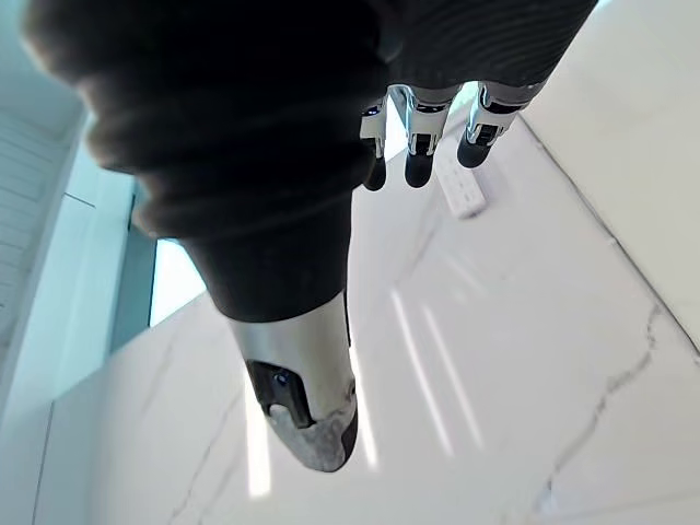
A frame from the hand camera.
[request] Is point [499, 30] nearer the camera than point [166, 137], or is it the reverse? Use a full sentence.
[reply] Out of point [499, 30] and point [166, 137], closest to the camera is point [166, 137].
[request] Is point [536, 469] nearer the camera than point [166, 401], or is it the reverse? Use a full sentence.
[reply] Out of point [536, 469] and point [166, 401], closest to the camera is point [536, 469].
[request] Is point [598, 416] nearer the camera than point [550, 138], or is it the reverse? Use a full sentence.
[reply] Out of point [598, 416] and point [550, 138], closest to the camera is point [598, 416].
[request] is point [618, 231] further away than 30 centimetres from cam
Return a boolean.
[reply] True
